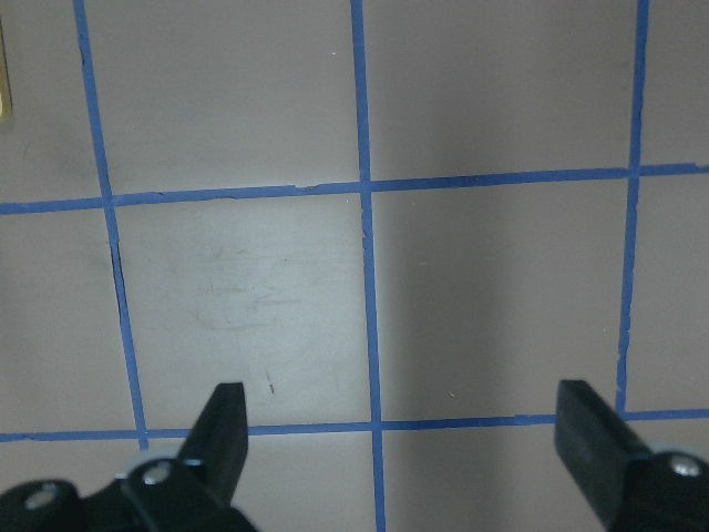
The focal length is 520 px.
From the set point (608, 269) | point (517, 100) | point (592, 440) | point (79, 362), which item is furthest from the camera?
point (79, 362)

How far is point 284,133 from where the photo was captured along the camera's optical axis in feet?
1.509

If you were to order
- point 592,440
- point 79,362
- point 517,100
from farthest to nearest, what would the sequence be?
point 79,362, point 517,100, point 592,440

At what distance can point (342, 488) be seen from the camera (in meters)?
0.532

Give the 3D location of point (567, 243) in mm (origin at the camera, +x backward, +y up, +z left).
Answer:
(-474, 19, -187)

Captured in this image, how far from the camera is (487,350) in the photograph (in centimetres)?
49.8

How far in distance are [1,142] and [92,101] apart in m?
0.094

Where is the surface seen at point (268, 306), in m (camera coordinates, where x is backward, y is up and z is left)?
(-0.494, -0.040, 0.090)

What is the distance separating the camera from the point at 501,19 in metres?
0.436

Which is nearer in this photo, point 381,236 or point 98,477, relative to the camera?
point 381,236

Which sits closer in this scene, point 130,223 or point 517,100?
point 517,100

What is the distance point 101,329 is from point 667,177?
54.5 centimetres

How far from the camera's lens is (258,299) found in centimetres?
49.3

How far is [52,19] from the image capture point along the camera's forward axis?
44.4 cm

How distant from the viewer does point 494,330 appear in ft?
1.619

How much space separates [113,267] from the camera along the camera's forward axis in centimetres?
48.9

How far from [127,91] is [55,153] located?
0.292 feet

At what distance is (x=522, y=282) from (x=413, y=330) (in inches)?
4.37

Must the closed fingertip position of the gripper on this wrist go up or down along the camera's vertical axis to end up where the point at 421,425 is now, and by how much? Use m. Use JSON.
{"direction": "down", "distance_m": 0.121}

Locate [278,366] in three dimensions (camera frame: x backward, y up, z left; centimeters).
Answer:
(-50.6, -10.0, 8.3)

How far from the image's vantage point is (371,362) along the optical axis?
503mm

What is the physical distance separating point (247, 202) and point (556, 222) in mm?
282

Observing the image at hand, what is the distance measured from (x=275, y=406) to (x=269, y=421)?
0.018 m

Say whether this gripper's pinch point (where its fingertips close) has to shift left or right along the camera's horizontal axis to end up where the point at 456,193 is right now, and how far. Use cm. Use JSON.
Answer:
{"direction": "right", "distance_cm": 7.3}

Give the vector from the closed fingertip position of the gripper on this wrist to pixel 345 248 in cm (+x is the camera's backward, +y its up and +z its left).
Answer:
(-32.1, 5.3, 2.9)

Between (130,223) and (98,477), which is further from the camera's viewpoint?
(98,477)

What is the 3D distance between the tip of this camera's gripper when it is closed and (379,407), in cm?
36.8
